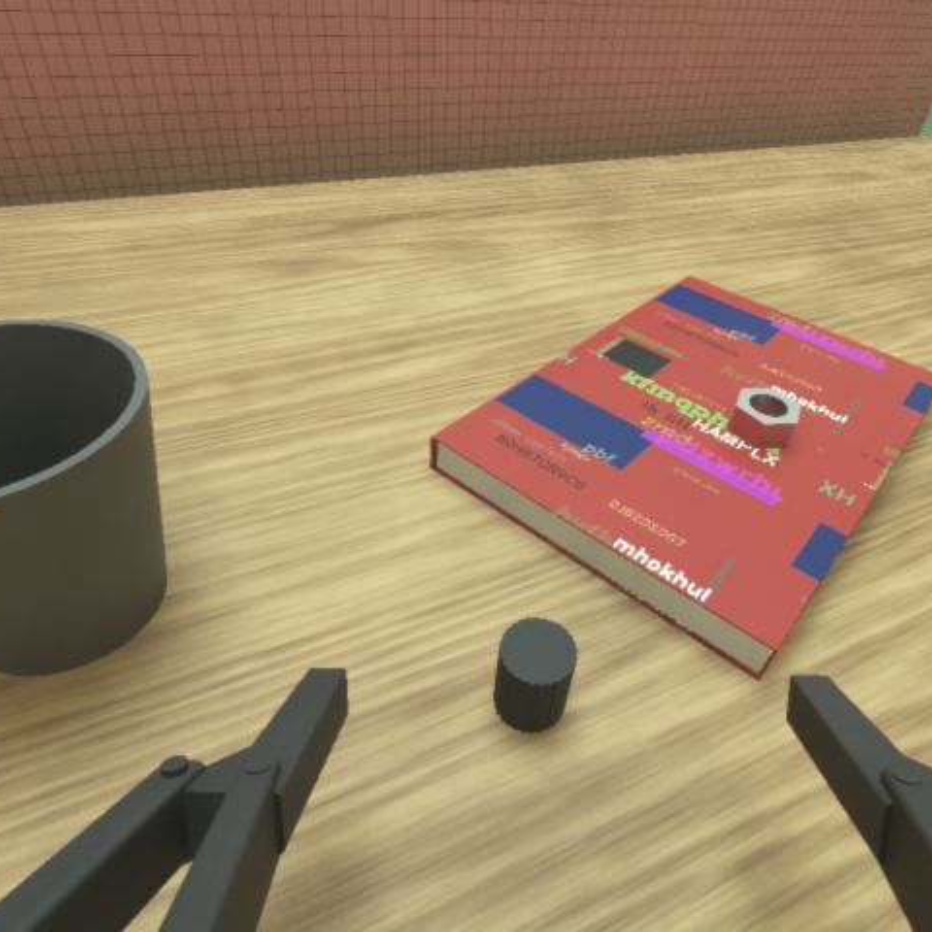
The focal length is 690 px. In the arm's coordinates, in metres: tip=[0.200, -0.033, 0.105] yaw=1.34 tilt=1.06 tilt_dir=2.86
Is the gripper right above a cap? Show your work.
Cap: at (534, 674)
Going straight down, the gripper lands at: (544, 784)
Error right in the picture ≈ -0.005 m
Error up in the picture ≈ 0.017 m
Picture right, in the arm's axes = (cos(yaw), sin(yaw)) = (cos(1.34), sin(1.34)) = (0.229, 0.973)
Picture up, in the arm's axes = (-sin(yaw), cos(yaw)) = (-0.973, 0.229)
Move = error right · picture right + error up · picture up = -0.005 · (0.229, 0.973) + 0.017 · (-0.973, 0.229) = (-0.018, -0.001) m
New position = tip + move = (0.200, -0.033) + (-0.018, -0.001) = (0.182, -0.034) m
Length of the move = √((-0.018)² + (-0.001)²) = 0.018 m
Lined up (within 0.02 m)? 0.018 < 0.02, so yes
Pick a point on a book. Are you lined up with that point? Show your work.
Book: at (672, 465)
Going straight down, the gripper lands at: (544, 784)
Error right in the picture ≈ 0.052 m
Error up in the picture ≈ 0.123 m
Picture right, in the arm's axes = (cos(yaw), sin(yaw)) = (cos(1.34), sin(1.34)) = (0.229, 0.973)
Picture up, in the arm's axes = (-sin(yaw), cos(yaw)) = (-0.973, 0.229)
Move = error right · picture right + error up · picture up = 0.052 · (0.229, 0.973) + 0.123 · (-0.973, 0.229) = (-0.108, 0.079) m
New position = tip + move = (0.200, -0.033) + (-0.108, 0.079) = (0.092, 0.046) m
Length of the move = √((-0.108)² + 0.079²) = 0.134 m
Lined up (within 0.02 m)? 0.134 ≥ 0.02, so no
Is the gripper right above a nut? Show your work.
Nut: at (760, 426)
Going straight down, the gripper lands at: (544, 784)
Error right in the picture ≈ 0.089 m
Error up in the picture ≈ 0.139 m
Picture right, in the arm's axes = (cos(yaw), sin(yaw)) = (cos(1.34), sin(1.34)) = (0.229, 0.973)
Picture up, in the arm's axes = (-sin(yaw), cos(yaw)) = (-0.973, 0.229)
Move = error right · picture right + error up · picture up = 0.089 · (0.229, 0.973) + 0.139 · (-0.973, 0.229) = (-0.115, 0.118) m
New position = tip + move = (0.200, -0.033) + (-0.115, 0.118) = (0.085, 0.085) m
Length of the move = √((-0.115)² + 0.118²) = 0.165 m
Lined up (within 0.02 m)? 0.165 ≥ 0.02, so no
